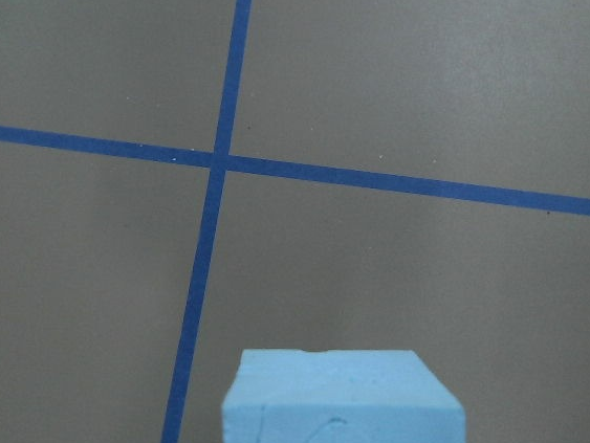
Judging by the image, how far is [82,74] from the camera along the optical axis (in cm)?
31.3

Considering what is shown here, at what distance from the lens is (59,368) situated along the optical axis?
29.1 centimetres

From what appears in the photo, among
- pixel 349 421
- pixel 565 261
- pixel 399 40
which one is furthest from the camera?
pixel 399 40

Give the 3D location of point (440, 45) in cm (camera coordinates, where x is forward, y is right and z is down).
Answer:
(30.0, 9.1, -11.0)

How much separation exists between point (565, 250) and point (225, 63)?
23.5 cm

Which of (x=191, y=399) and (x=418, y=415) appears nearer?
(x=418, y=415)

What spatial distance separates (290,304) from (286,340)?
21 mm

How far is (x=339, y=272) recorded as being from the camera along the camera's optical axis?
287mm

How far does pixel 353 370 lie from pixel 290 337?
0.508ft

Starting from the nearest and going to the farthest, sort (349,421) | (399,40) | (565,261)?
1. (349,421)
2. (565,261)
3. (399,40)

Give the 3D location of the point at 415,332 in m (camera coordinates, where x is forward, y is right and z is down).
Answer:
(0.280, 0.069, 0.064)

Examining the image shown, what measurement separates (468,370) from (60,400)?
9.41 inches

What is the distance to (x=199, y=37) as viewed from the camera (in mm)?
311

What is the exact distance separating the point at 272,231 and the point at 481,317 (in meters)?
0.131

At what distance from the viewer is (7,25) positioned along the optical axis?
32.1cm

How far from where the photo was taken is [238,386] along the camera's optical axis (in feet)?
0.399

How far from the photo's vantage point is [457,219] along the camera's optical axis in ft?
0.938

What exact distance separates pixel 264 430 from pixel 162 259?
0.200m

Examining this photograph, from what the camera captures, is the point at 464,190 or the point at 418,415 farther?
the point at 464,190

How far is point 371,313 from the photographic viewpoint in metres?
0.283

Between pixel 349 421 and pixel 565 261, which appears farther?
pixel 565 261

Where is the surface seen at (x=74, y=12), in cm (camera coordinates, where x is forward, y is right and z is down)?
(31.9, -14.7, -14.0)

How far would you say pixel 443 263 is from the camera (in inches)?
11.16
